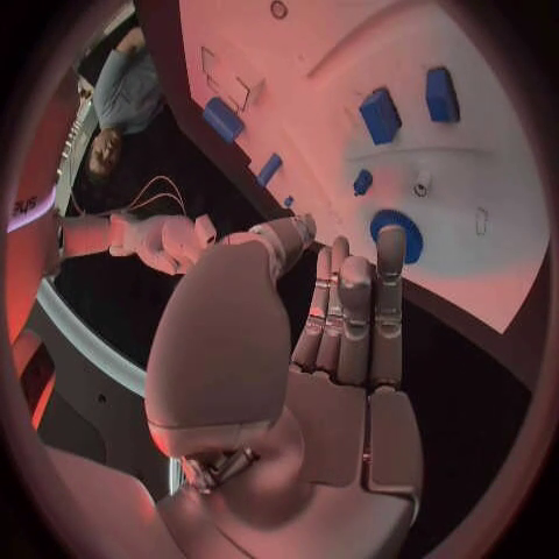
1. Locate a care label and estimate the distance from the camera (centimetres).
I can't tell, because I don't see any care label.
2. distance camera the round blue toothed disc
11.6 cm.
